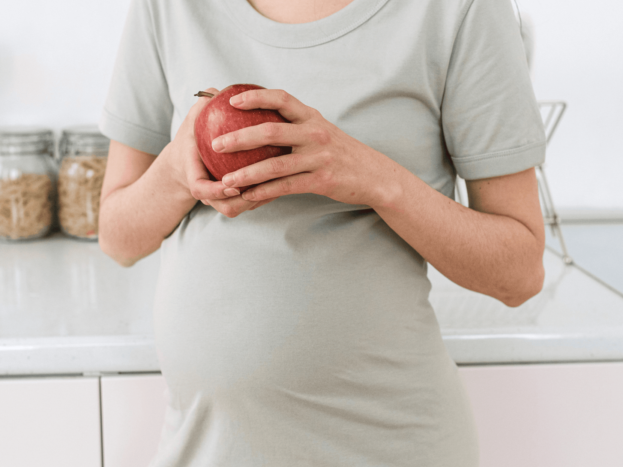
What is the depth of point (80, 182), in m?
1.172
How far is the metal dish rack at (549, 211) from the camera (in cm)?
117.8
